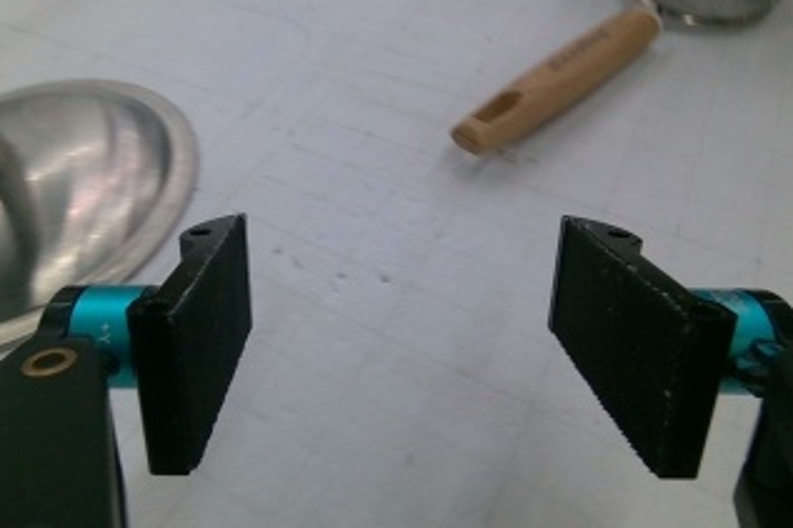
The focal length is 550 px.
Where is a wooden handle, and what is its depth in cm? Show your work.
Location: (584, 63)
Edge pixels: (544, 60), (572, 101)
Size in pixels = sqrt((572 - 544)^2 + (101 - 60)^2) = 50 px
True size ≈ 2.0 cm
Distance from the camera = focal length * true size / size in pixels = 550 * 2.0 / 50 = 22.0 cm
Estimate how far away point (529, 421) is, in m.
0.15
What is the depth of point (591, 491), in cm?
13.6
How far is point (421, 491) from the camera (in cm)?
13.9
